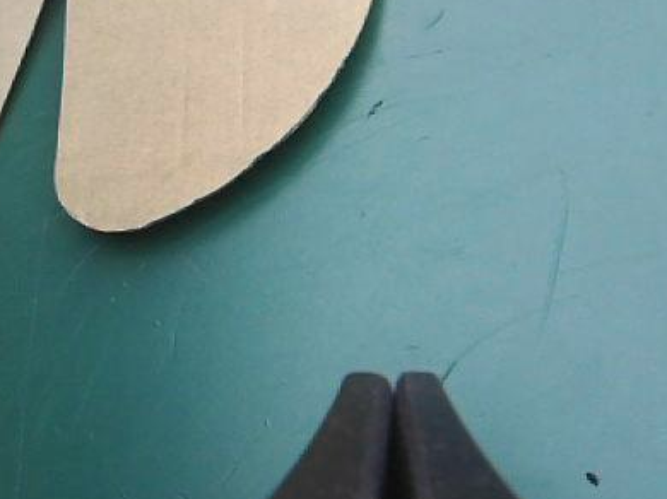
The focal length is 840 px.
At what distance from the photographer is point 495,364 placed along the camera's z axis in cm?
20.9

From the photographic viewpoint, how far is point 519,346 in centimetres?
21.1

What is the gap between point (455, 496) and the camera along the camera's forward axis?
0.086 metres

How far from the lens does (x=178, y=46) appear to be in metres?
0.241

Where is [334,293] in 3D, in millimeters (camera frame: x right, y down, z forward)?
(0, 11, 220)

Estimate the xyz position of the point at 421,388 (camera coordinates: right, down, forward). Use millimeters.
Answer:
(12, 18, 112)

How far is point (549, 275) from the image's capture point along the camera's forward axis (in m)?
0.215

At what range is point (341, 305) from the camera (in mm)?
219

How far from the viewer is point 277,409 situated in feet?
0.697

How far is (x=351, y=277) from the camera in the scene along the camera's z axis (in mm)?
221

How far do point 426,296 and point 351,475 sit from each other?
0.129m

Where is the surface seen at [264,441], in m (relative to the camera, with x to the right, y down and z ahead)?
(-0.017, 0.047, 0.211)

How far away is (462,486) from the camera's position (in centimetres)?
8.8
